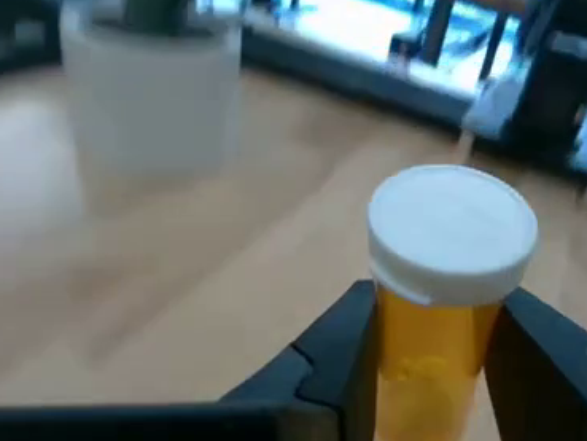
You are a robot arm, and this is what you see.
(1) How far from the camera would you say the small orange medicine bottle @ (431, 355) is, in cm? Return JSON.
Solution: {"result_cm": 7.3}
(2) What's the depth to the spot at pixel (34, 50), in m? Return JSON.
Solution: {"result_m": 0.426}
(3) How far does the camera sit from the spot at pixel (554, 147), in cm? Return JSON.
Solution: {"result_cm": 37.2}
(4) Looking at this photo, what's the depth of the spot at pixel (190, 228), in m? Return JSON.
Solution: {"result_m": 0.264}
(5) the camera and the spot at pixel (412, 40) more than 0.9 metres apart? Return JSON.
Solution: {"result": true}
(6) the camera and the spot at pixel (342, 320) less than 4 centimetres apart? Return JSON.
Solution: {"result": false}
